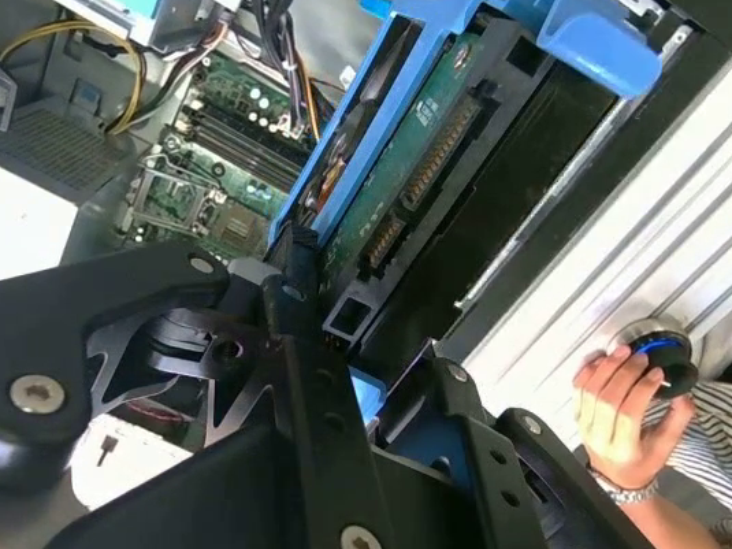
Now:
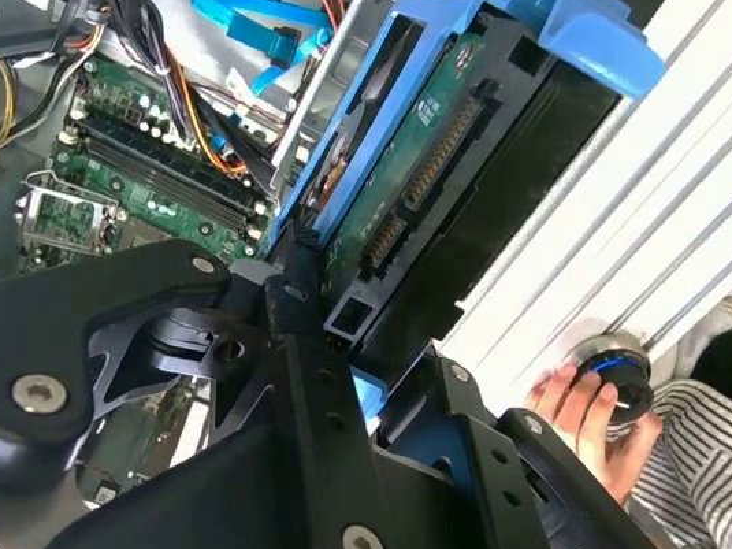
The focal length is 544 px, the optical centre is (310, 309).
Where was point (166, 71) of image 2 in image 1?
[293, 67]
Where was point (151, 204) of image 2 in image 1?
[249, 188]
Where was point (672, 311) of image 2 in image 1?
[712, 297]
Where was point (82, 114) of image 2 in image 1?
[200, 104]
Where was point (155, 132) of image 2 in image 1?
[263, 121]
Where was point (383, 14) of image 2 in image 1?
hidden
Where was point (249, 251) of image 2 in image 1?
hidden
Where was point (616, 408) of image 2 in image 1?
[660, 387]
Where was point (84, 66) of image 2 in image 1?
[202, 61]
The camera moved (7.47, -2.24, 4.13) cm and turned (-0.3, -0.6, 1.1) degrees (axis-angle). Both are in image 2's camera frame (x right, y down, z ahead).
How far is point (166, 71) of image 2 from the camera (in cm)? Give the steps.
Same point in image 1: (293, 67)
Lens distortion: small
With the camera's turn undone = (293, 67) rotated by (0.3, 0.6, -1.1) degrees = (294, 64)
Shift in x = 294 - 166 = 128 px
Pixels from centre = 294 - 310 = -16 px
Depth = (focal length · move right - pixels from centre · move ahead) / shift = (544 · 7.47 - (-16) · 4.13) / 128 = (4063.68 - (-66.08)) / 128 = 4129.76 / 128 = 32.3 cm
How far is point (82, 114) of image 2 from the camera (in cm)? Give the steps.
Same point in image 1: (200, 104)
Lens distortion: small
With the camera's turn undone = (200, 104) rotated by (0.3, 0.6, -1.1) degrees = (202, 103)
Shift in x = 202 - 82 = 120 px
Pixels from centre = 202 - 310 = -108 px
Depth = (focal length · move right - pixels from centre · move ahead) / shift = (544 · 7.47 - (-108) · 4.13) / 120 = (4063.68 - (-446.04)) / 120 = 4509.72 / 120 = 37.6 cm
